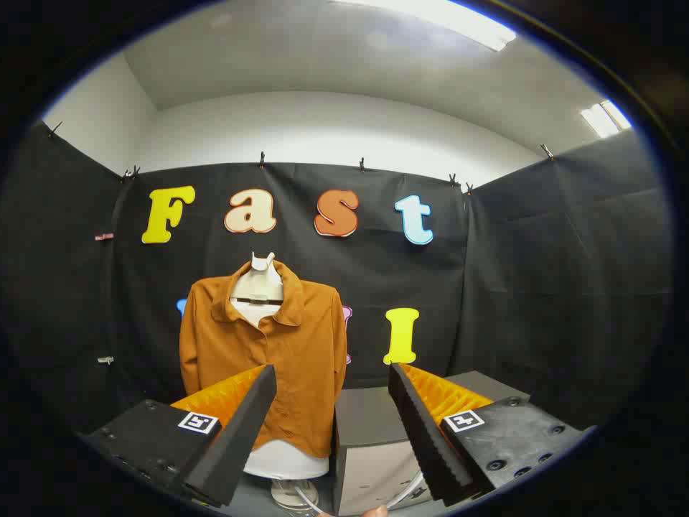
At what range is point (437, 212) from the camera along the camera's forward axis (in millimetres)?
1141

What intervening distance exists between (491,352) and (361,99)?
2.08m

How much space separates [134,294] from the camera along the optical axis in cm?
73.8

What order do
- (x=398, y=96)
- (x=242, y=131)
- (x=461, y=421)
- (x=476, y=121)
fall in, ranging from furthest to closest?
1. (x=476, y=121)
2. (x=398, y=96)
3. (x=242, y=131)
4. (x=461, y=421)

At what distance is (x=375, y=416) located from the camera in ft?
1.51

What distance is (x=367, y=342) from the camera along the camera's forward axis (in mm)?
985

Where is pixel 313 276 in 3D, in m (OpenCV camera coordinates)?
(-0.130, 0.084, 0.975)

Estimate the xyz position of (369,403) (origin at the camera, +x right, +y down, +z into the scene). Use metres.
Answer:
(0.076, 0.459, 0.530)

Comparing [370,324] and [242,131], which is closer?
[370,324]

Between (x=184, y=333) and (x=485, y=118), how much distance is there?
2810mm

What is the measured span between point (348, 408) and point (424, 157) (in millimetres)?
1577

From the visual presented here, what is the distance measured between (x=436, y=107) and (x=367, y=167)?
4.427ft

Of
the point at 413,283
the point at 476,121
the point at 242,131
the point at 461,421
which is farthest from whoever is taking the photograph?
the point at 476,121

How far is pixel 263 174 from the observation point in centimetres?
102.3

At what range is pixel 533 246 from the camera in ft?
2.70

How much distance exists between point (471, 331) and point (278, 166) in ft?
4.43

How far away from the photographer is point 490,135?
5.511 ft

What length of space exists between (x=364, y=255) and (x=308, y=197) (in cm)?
39.7

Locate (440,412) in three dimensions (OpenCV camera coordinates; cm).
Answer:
(4.5, 7.9, 7.7)

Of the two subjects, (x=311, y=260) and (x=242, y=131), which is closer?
(x=311, y=260)

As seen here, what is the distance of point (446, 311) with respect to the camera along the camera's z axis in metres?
1.08

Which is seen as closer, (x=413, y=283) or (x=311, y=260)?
(x=311, y=260)

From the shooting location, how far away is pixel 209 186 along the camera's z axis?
94.3cm
